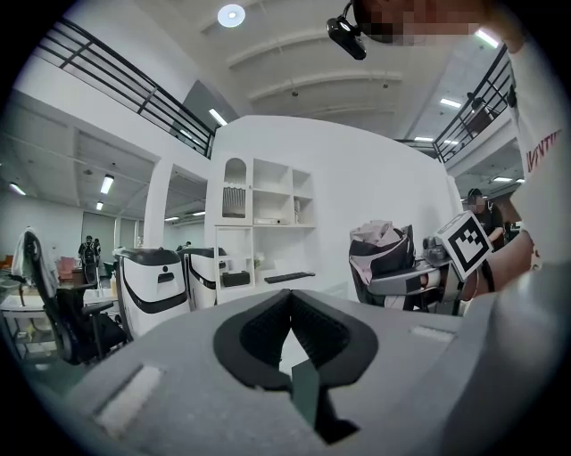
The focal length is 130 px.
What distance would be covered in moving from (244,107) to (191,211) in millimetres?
4284

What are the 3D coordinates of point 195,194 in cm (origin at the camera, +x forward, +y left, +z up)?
(350.6, 270.7, 93.8)

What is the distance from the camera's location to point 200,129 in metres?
2.280

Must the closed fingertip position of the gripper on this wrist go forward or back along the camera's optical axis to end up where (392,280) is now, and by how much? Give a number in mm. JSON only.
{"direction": "forward", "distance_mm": 48}

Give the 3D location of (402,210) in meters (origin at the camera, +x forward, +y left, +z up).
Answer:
(1.219, -1.288, 0.171)

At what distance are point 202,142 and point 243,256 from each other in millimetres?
2903

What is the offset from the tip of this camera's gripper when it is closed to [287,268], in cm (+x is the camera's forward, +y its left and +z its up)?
(128.7, -0.1, -40.3)

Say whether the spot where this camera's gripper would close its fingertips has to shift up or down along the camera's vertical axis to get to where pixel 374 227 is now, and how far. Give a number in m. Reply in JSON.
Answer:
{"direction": "up", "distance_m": 0.051}

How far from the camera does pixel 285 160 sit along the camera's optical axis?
1730 millimetres

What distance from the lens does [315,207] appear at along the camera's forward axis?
4.761ft

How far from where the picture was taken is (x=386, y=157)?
54.22 inches

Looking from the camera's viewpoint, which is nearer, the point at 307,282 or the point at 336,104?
the point at 307,282

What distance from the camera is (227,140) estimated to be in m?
2.281

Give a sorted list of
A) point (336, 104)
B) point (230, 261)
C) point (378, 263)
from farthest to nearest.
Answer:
point (336, 104), point (230, 261), point (378, 263)

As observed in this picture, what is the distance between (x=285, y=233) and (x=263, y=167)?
78.2cm

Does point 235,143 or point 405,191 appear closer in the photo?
point 405,191

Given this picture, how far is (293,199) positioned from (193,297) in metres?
1.663

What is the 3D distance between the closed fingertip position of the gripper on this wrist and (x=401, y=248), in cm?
19.7

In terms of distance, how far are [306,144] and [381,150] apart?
1.015 m

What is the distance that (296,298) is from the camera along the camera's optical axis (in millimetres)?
97

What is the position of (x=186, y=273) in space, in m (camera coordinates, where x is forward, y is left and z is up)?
(1.390, 1.237, -0.595)

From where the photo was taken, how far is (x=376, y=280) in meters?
0.177

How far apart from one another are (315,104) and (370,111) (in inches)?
84.64

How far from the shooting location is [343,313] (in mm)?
65

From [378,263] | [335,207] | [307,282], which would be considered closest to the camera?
[378,263]

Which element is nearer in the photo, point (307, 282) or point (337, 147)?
point (307, 282)

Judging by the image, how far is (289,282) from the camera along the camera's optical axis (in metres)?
1.139
